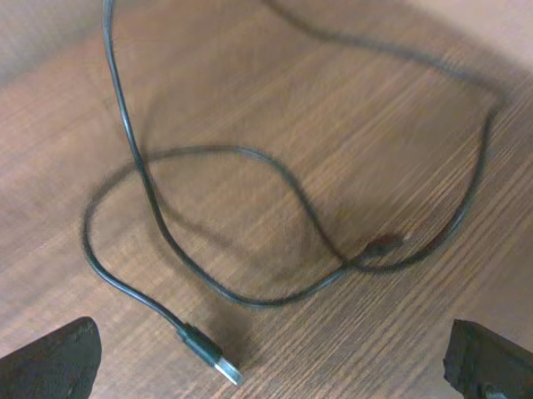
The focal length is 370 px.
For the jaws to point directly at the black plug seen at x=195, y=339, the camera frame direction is down.
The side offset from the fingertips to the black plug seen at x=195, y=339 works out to 3.6cm to the left.
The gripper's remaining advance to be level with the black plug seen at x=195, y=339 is 4.9cm.
